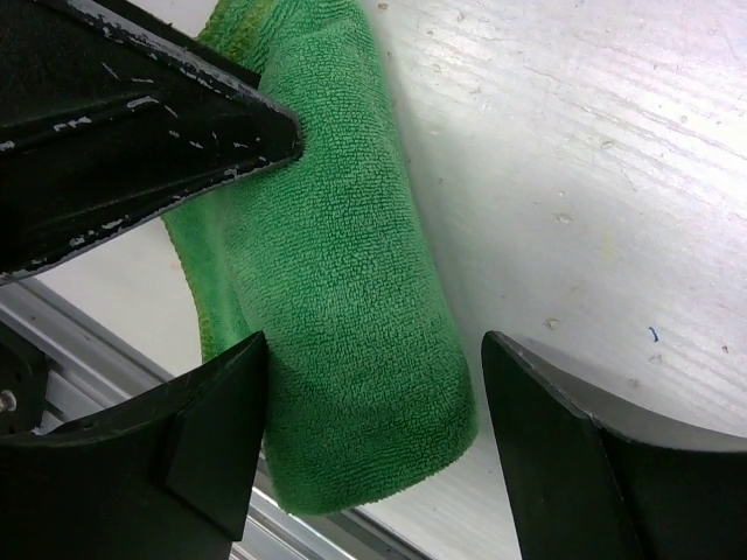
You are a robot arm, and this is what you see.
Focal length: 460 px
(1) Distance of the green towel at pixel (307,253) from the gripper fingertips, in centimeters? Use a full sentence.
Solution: The gap between the jaw tips and the green towel is about 4.1 centimeters.
